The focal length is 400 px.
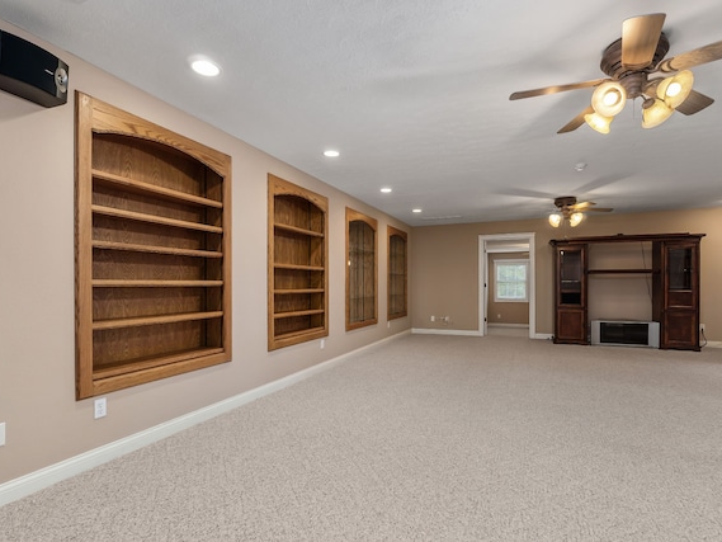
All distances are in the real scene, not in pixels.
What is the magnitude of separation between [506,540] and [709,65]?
2.93 meters

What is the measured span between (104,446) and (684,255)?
27.1ft

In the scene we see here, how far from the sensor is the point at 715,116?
3.10m

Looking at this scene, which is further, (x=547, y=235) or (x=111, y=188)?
(x=547, y=235)

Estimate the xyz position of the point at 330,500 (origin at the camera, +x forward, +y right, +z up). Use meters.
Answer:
(2.11, -0.16, -1.21)

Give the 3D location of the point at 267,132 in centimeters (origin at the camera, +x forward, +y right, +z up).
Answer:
(358, -84, 124)

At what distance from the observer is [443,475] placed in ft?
7.78

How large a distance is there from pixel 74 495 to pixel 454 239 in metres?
7.73

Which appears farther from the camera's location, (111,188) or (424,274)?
(424,274)

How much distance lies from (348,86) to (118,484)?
2.83 m

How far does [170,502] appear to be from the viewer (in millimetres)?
2120

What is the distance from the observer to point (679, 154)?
13.3 ft

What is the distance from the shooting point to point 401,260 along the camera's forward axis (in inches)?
338

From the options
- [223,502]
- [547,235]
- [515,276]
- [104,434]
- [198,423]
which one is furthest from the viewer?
[515,276]

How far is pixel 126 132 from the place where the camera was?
276cm

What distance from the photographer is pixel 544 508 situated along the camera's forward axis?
202cm

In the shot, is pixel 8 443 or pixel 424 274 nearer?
pixel 8 443

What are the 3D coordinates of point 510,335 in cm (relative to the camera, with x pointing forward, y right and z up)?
(861, 325, -140)

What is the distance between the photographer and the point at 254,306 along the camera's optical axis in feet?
13.0

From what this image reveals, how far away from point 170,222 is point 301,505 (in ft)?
7.21

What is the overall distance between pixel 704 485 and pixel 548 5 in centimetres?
272

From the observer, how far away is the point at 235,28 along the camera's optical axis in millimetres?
2100

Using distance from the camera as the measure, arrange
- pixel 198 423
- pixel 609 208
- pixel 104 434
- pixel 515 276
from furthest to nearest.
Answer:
pixel 515 276, pixel 609 208, pixel 198 423, pixel 104 434
